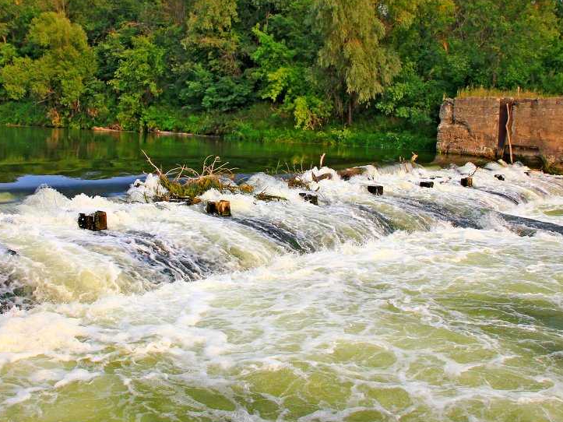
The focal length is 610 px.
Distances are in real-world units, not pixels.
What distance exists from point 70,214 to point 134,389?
4505mm

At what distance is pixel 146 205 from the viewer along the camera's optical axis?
9333mm

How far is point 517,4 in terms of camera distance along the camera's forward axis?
2514cm

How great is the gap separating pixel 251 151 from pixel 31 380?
60.4 ft

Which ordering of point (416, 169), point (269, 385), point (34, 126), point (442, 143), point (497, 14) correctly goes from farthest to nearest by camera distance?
point (34, 126)
point (497, 14)
point (442, 143)
point (416, 169)
point (269, 385)

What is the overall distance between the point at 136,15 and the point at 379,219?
34.1 metres

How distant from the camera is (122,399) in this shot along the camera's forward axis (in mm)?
4313

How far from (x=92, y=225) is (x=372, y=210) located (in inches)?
197

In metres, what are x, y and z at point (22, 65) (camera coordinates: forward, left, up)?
(40.08, 17.00, 9.56)

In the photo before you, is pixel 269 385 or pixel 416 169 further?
pixel 416 169

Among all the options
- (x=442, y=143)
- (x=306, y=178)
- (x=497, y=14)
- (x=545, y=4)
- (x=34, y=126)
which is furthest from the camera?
(x=34, y=126)

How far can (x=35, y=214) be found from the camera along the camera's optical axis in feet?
27.3

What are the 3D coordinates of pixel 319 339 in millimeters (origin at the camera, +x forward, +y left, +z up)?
(5583, -349, -1175)

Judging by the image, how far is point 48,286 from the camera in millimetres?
6167

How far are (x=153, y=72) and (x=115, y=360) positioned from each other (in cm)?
3381

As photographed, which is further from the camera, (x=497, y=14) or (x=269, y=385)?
(x=497, y=14)

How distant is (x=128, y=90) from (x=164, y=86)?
91.3 inches

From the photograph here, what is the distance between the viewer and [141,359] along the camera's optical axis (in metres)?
4.97

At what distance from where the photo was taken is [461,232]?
414 inches

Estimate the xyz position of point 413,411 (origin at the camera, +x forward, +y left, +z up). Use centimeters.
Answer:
(429, -93, -141)

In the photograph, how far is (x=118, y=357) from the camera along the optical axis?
4.97 meters

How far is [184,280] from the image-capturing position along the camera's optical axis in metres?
7.13

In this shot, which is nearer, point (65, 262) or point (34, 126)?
point (65, 262)
